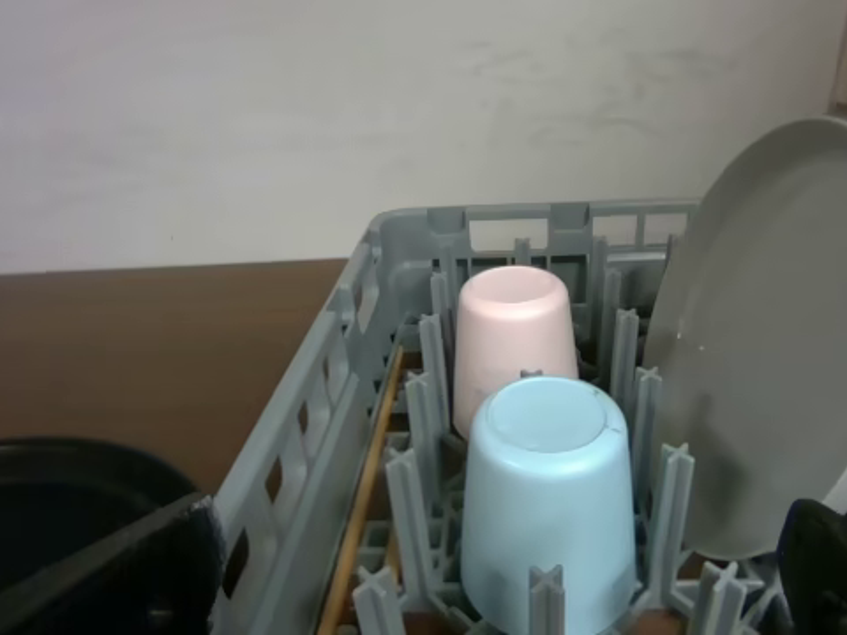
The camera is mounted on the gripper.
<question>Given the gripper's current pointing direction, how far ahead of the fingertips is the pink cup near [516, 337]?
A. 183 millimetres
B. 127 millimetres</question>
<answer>A. 183 millimetres</answer>
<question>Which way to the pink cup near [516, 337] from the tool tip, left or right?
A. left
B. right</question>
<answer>B. right</answer>
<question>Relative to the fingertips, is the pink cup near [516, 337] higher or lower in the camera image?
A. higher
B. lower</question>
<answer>A. higher</answer>
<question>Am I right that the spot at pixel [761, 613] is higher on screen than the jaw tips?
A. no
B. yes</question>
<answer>A. no</answer>
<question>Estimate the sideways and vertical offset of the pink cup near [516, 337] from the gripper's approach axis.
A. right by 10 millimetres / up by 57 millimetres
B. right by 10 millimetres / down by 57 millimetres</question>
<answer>B. right by 10 millimetres / down by 57 millimetres</answer>
